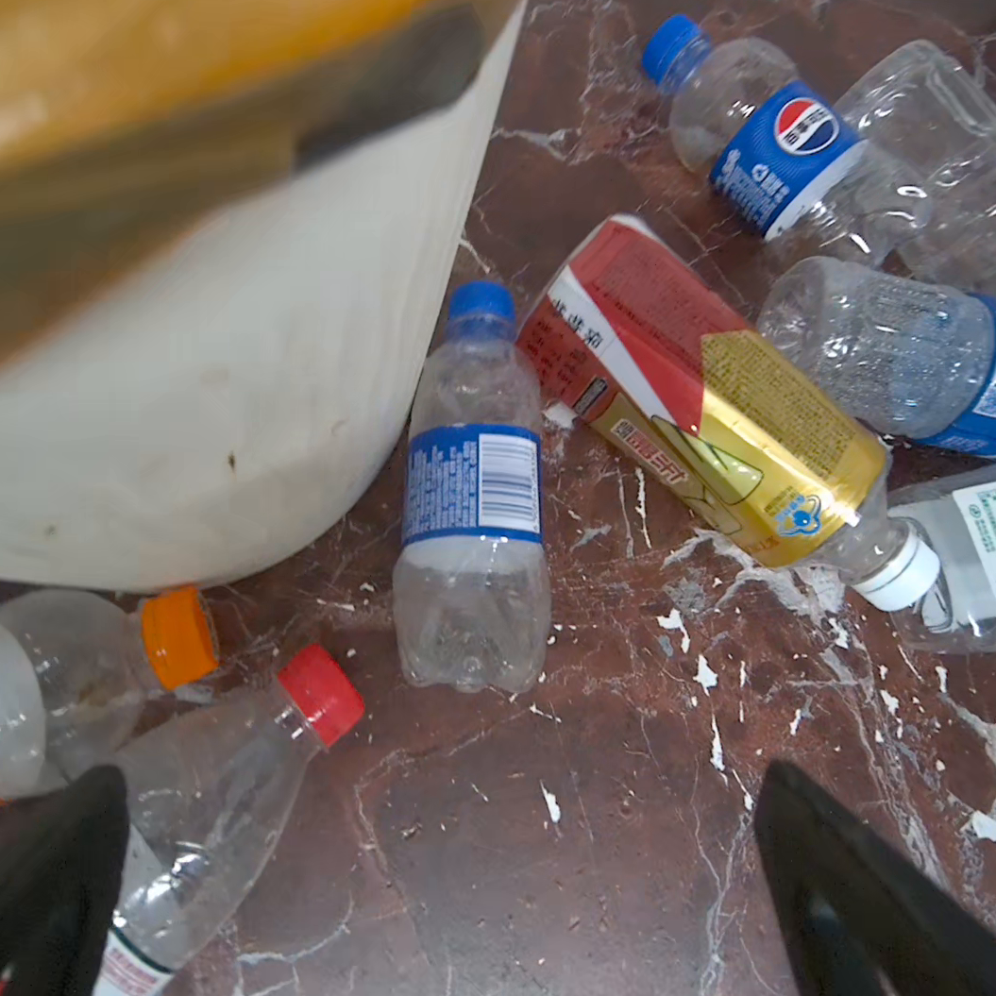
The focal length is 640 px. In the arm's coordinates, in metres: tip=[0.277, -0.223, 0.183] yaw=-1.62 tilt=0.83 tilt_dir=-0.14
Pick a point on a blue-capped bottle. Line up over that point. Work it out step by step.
Blue-capped bottle: at (469, 583)
Spot straight below the gripper: (387, 740)
Offset right in the picture ≈ 0.025 m
Offset up in the picture ≈ 0.049 m
Picture right, in the arm's axes = (cos(yaw), sin(yaw)) = (cos(-1.62), sin(-1.62)) = (-0.049, -0.999)
Picture up, in the arm's axes = (-sin(yaw), cos(yaw)) = (0.999, -0.049)
Move = offset right · picture right + offset up · picture up = 0.025 · (-0.049, -0.999) + 0.049 · (0.999, -0.049) = (0.048, -0.027) m
Goal = tip + move = (0.277, -0.223) + (0.048, -0.027) = (0.325, -0.250) m
Distance to move = √(0.048² + (-0.027)²) = 0.055 m
Lined up to begin with (within 0.02 m)? 0.055 ≥ 0.02, so no
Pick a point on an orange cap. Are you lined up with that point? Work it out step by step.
Orange cap: at (173, 619)
Spot straight below the gripper: (387, 740)
Offset right in the picture ≈ -0.076 m
Offset up in the picture ≈ 0.038 m
Picture right, in the arm's axes = (cos(yaw), sin(yaw)) = (cos(-1.62), sin(-1.62)) = (-0.049, -0.999)
Picture up, in the arm's axes = (-sin(yaw), cos(yaw)) = (0.999, -0.049)
Move = offset right · picture right + offset up · picture up = -0.076 · (-0.049, -0.999) + 0.038 · (0.999, -0.049) = (0.042, 0.074) m
Goal = tip + move = (0.277, -0.223) + (0.042, 0.074) = (0.319, -0.149) m
Distance to move = √(0.042² + 0.074²) = 0.085 m
Lined up (within 0.02 m)? 0.085 ≥ 0.02, so no
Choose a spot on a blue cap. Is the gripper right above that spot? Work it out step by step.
Blue cap: at (677, 37)
Spot straight below the gripper: (387, 740)
Offset right in the picture ≈ 0.141 m
Offset up in the picture ≈ 0.314 m
Picture right, in the arm's axes = (cos(yaw), sin(yaw)) = (cos(-1.62), sin(-1.62)) = (-0.049, -0.999)
Picture up, in the arm's axes = (-sin(yaw), cos(yaw)) = (0.999, -0.049)
Move = offset right · picture right + offset up · picture up = 0.141 · (-0.049, -0.999) + 0.314 · (0.999, -0.049) = (0.307, -0.156) m
Goal = tip + move = (0.277, -0.223) + (0.307, -0.156) = (0.584, -0.379) m
Distance to move = √(0.307² + (-0.156)²) = 0.344 m
Lined up (within 0.02 m)? 0.344 ≥ 0.02, so no
